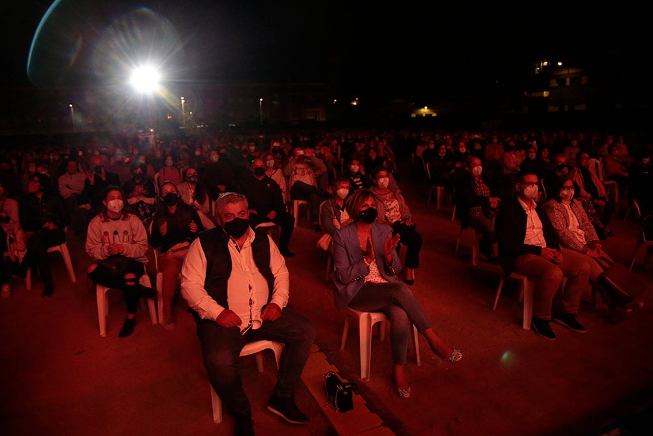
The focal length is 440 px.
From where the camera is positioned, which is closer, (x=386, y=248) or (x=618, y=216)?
(x=386, y=248)

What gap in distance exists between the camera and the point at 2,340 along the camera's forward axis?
4551mm

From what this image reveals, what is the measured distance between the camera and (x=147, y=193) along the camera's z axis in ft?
25.0

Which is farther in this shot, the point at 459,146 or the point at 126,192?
the point at 459,146

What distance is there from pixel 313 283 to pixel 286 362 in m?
2.79

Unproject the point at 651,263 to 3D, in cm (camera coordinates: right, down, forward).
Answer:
(470, 66, 641)

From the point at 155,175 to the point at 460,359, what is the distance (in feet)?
28.1

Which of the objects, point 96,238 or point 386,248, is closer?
point 386,248

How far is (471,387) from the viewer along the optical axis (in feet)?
11.9

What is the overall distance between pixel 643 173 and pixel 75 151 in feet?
62.2

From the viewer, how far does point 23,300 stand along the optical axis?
18.4 feet

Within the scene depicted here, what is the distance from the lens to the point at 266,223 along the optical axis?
7.13 m

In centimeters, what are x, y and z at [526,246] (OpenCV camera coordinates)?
(208, 30, 461)

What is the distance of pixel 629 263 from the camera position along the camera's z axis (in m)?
6.42

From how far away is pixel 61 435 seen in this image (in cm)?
316

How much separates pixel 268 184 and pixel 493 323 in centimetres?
412

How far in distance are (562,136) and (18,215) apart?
19400mm

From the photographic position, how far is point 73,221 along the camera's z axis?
29.0 feet

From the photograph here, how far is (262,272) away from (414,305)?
4.16ft

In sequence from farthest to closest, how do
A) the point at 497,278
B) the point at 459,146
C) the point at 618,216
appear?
1. the point at 459,146
2. the point at 618,216
3. the point at 497,278

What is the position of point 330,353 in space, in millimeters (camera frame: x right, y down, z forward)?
(34, 1286, 4199)

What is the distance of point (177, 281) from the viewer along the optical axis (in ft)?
15.8

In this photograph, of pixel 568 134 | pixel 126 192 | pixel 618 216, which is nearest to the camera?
pixel 126 192
